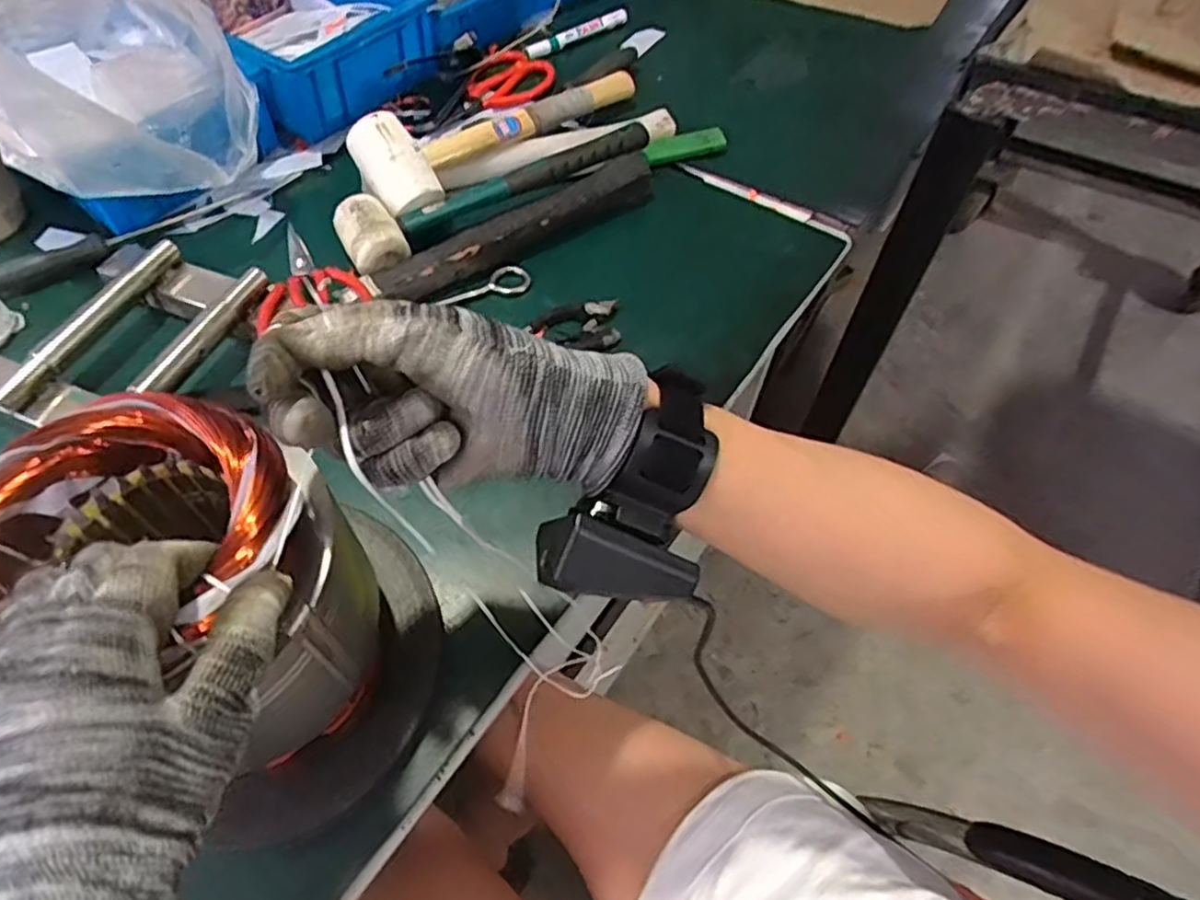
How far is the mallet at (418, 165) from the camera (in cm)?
63.6
